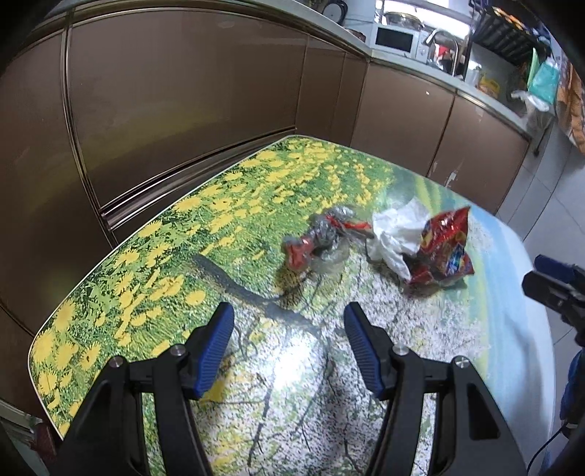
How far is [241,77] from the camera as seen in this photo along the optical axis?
351 millimetres

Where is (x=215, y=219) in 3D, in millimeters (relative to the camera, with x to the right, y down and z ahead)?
(-79, -28, 228)

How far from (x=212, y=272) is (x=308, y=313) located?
8.4 cm

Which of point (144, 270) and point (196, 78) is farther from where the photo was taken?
point (196, 78)

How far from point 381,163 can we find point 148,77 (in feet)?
1.431

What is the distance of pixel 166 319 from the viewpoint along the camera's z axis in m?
0.143

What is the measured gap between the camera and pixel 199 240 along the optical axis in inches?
8.05

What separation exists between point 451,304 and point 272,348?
0.178 m

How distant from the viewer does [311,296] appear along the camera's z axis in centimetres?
17.4

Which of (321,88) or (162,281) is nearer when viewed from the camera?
(162,281)

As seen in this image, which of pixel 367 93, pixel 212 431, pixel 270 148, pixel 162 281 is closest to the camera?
pixel 212 431

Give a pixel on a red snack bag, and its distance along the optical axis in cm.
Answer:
(444, 249), 17.4 cm

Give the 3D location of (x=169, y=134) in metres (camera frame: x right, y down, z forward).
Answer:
(-0.201, -0.187, 0.303)

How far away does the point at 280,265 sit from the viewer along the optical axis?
7.63 inches

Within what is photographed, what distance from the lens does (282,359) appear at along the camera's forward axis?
0.445ft

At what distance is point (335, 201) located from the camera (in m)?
0.274

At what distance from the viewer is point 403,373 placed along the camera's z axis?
61mm

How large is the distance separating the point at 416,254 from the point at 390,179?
21.7 centimetres

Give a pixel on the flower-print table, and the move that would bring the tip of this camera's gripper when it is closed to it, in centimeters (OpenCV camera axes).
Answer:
(146, 256), offset (-13.6, -2.5, 5.2)
